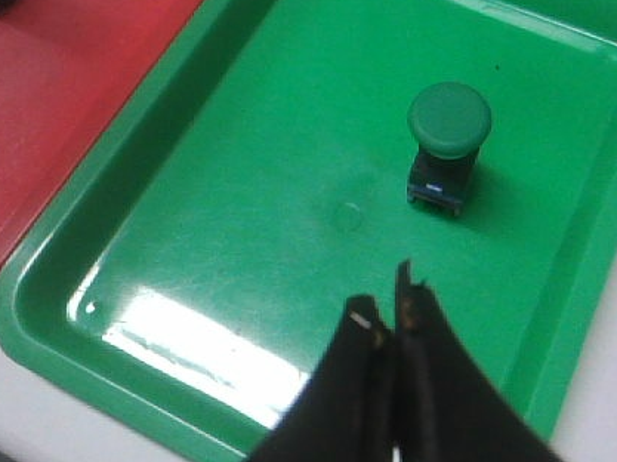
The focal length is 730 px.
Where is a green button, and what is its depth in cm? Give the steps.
Position in the image: (450, 116)
Endpoints: (421, 91), (477, 147)
Size in the image = sqrt((477 - 421)^2 + (147 - 91)^2) = 79 px
Physical size ≈ 3.7 cm
Depth = focal length * physical size / size in the image = 730 * 3.7 / 79 = 34.2 cm
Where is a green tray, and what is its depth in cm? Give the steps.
Position in the image: (178, 286)
Endpoints: (117, 118), (599, 290)
Size in the image = sqrt((599 - 117)^2 + (290 - 118)^2) = 512 px
Physical size ≈ 25.9 cm
Depth = focal length * physical size / size in the image = 730 * 25.9 / 512 = 36.9 cm
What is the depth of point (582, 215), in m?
0.379
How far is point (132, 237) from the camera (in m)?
0.385
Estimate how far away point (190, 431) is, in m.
0.321
